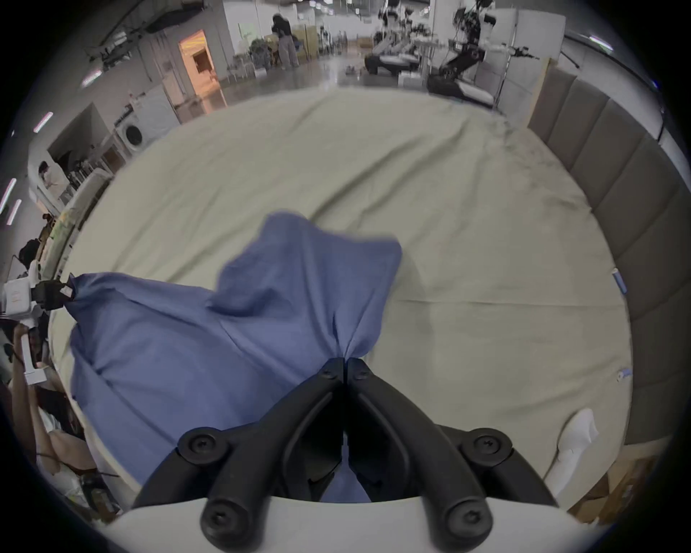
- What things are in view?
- A blue cloth, a pale sheet over a wide surface, a grey padded panel, a black gripper, and a room with equipment and people are in view.
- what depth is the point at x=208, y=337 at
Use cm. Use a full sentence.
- In camera coordinates, the point at x=208, y=337 has a depth of 16.1 cm.
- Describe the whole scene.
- A black gripper reaches over a wide surface covered with a pale sheet, where a piece of blue fabric lies bunched up. A grey padded panel stands along the right side. Behind it is a large indoor space with robotic equipment, a lit doorway and a few people.
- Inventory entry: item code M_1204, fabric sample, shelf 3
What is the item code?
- The item code is M_1204.
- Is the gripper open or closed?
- The gripper is closed, with its finger tips together.
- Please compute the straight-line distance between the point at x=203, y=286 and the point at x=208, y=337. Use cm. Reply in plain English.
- Straight-line distance, the point at x=203, y=286 to the point at x=208, y=337: 7.6 cm.
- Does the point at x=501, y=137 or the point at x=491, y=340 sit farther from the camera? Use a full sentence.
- Of the point at x=501, y=137 and the point at x=491, y=340, the one sitting further away is the point at x=501, y=137.
